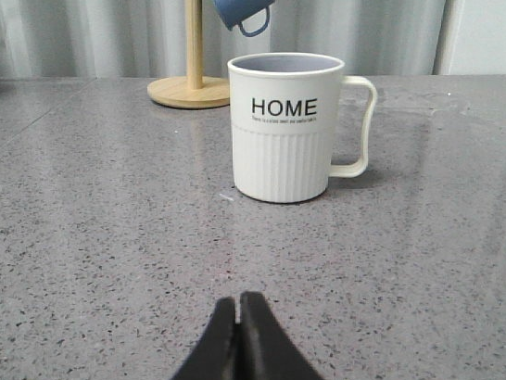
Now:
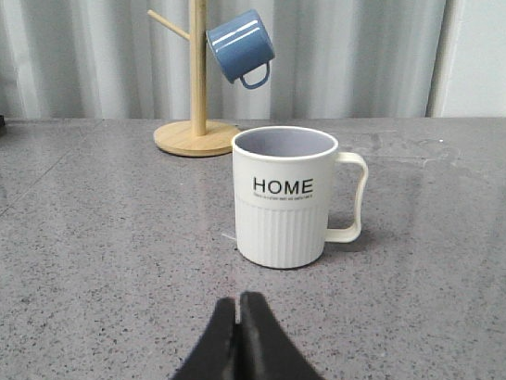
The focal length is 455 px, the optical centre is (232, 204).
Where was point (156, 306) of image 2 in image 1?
[146, 236]
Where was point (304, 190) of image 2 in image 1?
[307, 112]
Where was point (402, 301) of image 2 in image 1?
[413, 231]
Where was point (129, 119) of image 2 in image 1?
[123, 77]
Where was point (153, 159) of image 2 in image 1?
[146, 111]
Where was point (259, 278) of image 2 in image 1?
[258, 212]
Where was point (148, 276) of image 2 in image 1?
[139, 210]
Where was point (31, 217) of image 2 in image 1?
[16, 159]
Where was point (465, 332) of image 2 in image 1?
[483, 258]
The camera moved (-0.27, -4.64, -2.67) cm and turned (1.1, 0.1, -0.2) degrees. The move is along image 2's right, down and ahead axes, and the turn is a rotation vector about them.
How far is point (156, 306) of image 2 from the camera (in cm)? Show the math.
In image 1: (146, 236)
Lens distortion: small
Corrected for the turn = (146, 236) rotated by (-1.1, -0.1, 0.2) degrees = (145, 245)
Disparity in y = 245 - 306 = -61 px
Pixels from centre = 245 - 204 = 41 px
Depth = (focal length * move down - pixels from centre * move ahead) / disparity = (455 * (-4.64) - 41 * (-2.67)) / (-61) = (-2111.2 - (-109.47)) / (-61) = -2001.73 / (-61) = 32.8 cm
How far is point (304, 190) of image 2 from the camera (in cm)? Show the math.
In image 1: (307, 112)
Lens distortion: small
Corrected for the turn = (307, 112) rotated by (-1.1, -0.1, 0.2) degrees = (306, 121)
Disparity in y = 121 - 190 = -69 px
Pixels from centre = 121 - 204 = -83 px
Depth = (focal length * move down - pixels from centre * move ahead) / disparity = (455 * (-4.64) - (-83) * (-2.67)) / (-69) = (-2111.2 - 221.61) / (-69) = -2332.81 / (-69) = 33.8 cm
